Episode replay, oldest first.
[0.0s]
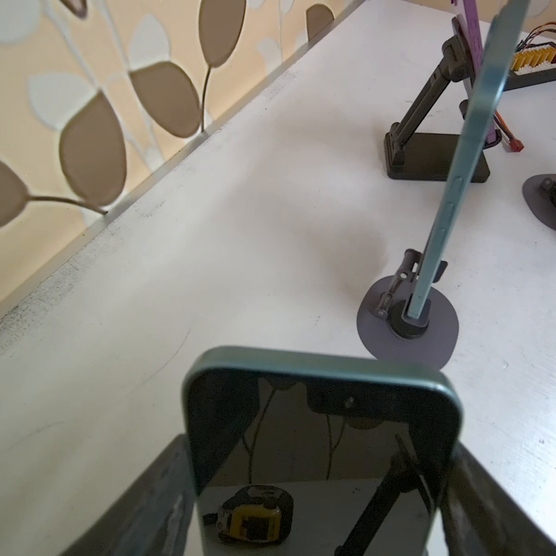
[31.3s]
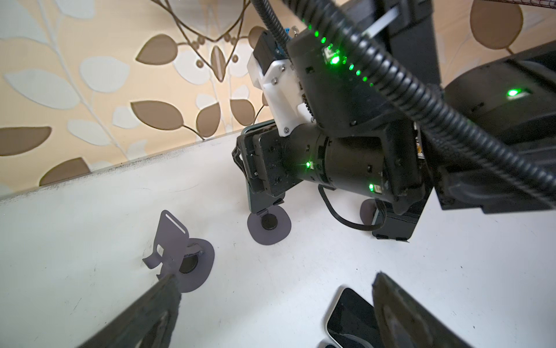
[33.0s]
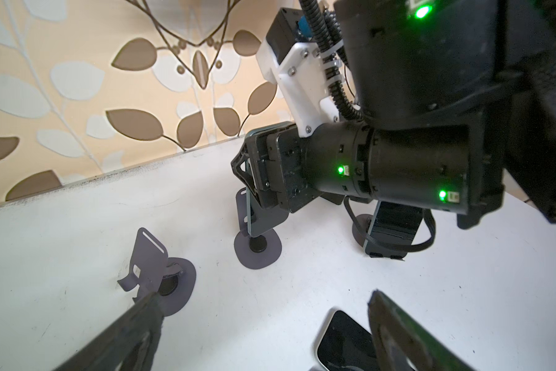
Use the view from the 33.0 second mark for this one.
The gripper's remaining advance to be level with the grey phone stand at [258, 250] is 21.5 cm.
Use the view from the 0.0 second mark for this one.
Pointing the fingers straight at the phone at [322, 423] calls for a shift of 0.2 cm right and 2.2 cm up.
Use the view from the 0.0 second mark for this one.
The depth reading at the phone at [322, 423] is 7.8 cm.
